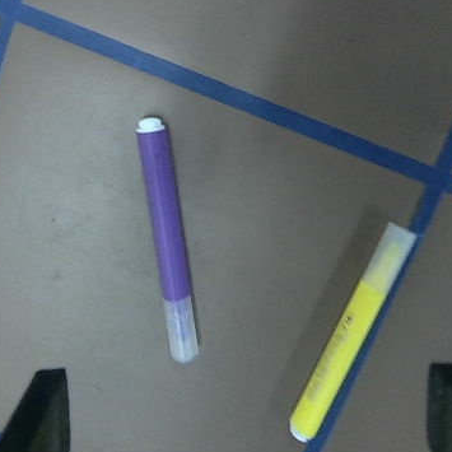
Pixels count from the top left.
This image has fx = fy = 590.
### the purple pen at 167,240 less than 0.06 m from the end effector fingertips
No

